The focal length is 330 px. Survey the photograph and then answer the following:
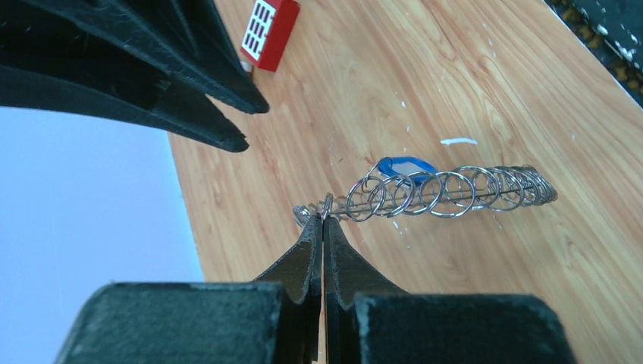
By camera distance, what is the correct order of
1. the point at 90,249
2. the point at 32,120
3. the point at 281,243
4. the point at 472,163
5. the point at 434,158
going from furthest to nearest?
1. the point at 32,120
2. the point at 90,249
3. the point at 281,243
4. the point at 434,158
5. the point at 472,163

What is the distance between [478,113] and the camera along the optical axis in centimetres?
28.5

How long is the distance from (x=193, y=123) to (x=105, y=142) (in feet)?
2.40

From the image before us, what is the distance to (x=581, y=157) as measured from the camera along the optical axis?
0.23 metres

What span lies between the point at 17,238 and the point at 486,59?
0.76m

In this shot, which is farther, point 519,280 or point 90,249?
point 90,249

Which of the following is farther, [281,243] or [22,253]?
[22,253]

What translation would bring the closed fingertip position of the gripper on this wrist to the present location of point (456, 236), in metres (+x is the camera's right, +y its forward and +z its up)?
(0.120, 0.153, -0.030)

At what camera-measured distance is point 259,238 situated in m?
0.54

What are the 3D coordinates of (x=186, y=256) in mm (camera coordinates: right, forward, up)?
(-310, 721, -158)

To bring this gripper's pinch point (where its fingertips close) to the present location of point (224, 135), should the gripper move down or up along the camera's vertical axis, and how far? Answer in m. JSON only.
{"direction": "up", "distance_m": 0.044}

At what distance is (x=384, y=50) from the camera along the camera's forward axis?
0.35 metres

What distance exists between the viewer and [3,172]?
0.60 meters

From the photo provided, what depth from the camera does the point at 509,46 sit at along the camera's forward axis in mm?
266

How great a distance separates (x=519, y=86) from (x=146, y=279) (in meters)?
0.70

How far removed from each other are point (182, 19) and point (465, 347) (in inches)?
7.06

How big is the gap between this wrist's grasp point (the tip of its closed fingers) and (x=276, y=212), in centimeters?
36.1

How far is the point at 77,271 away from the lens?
23.24 inches

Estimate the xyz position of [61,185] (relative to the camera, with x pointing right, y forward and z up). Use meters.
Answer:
(-0.530, 0.646, 0.000)

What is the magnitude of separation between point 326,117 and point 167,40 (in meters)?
0.29

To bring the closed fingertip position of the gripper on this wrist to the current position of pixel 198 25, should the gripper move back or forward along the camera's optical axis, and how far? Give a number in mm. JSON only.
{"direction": "forward", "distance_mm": 22}

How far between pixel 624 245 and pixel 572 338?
0.08 meters

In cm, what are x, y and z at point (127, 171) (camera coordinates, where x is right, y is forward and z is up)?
(-45.6, 74.0, 3.1)

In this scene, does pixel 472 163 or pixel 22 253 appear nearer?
pixel 472 163

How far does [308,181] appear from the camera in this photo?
17.55 inches

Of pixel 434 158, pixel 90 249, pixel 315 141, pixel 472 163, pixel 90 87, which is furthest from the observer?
pixel 90 249

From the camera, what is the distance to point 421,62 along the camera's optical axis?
12.69 inches
